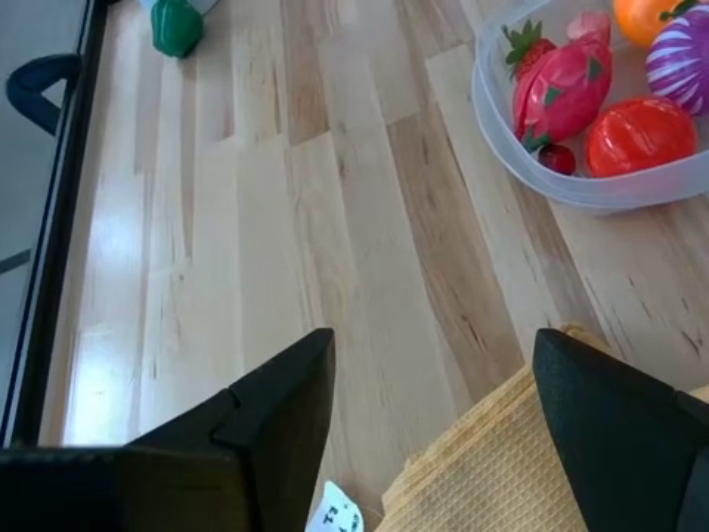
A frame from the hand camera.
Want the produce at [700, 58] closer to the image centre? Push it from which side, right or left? right
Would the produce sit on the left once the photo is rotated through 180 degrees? yes
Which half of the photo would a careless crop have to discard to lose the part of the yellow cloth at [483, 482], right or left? right
